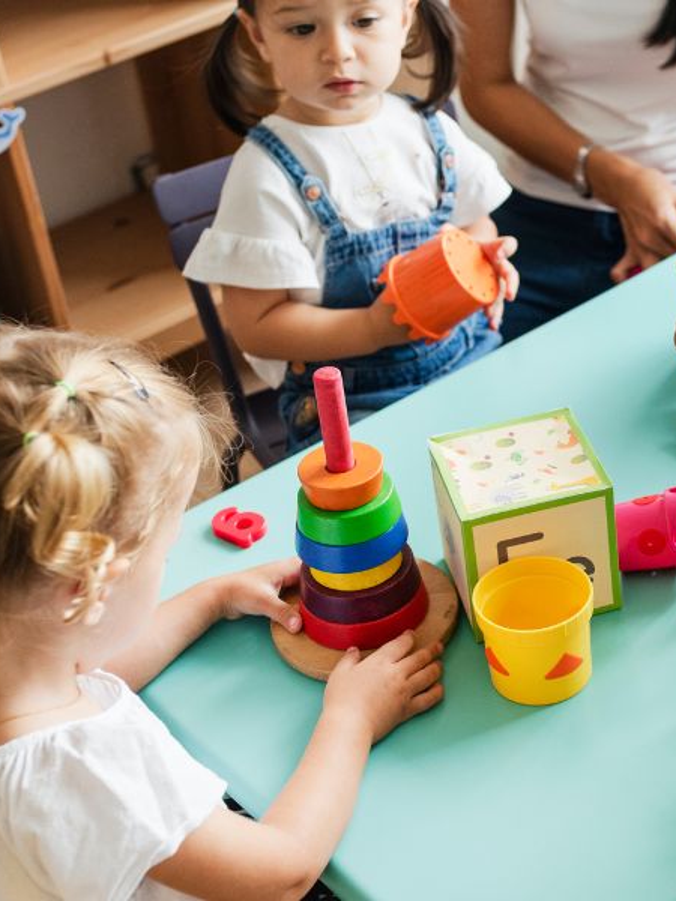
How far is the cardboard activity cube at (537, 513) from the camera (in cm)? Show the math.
Opposite edges: (563, 408), (597, 613)
Real span: about 16.7 cm
Span in pixels = sqrt((597 - 563)^2 + (613 - 408)^2) = 208 px
Focal length: about 1580 px
Distance = focal length * real span / span in pixels = 1580 * 16.7 / 208 = 126.9 cm
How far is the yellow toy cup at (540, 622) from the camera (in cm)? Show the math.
Opposite edges: (532, 556), (532, 706)
Real span: about 11.6 cm
Span in pixels = 706 - 556 = 150 px
Distance = focal length * real span / span in pixels = 1580 * 11.6 / 150 = 122.2 cm
